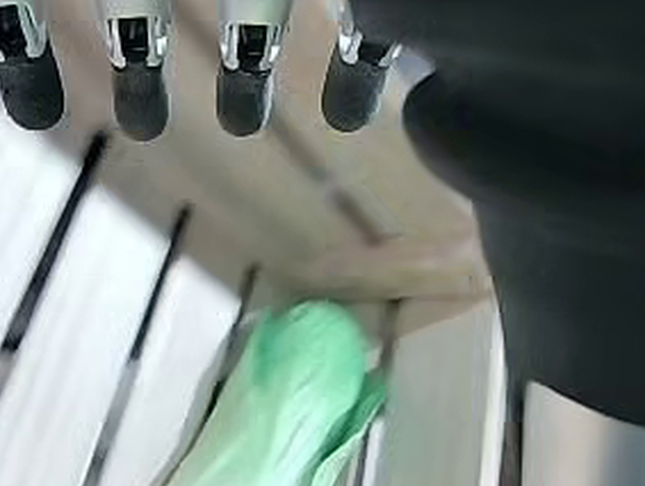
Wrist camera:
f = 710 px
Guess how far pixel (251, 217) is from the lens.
Maybe 47.1 cm.

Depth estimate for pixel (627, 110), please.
Roughly 6.2 cm from the viewpoint.

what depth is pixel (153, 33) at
The camera is 15.8 cm from pixel (153, 33).

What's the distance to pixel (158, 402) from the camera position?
Estimated at 40.8 cm.

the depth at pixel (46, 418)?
Estimated at 34.4 cm.

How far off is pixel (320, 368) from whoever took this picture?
I'd say 44.1 cm.

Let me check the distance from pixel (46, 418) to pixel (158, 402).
Approximately 7.8 cm.

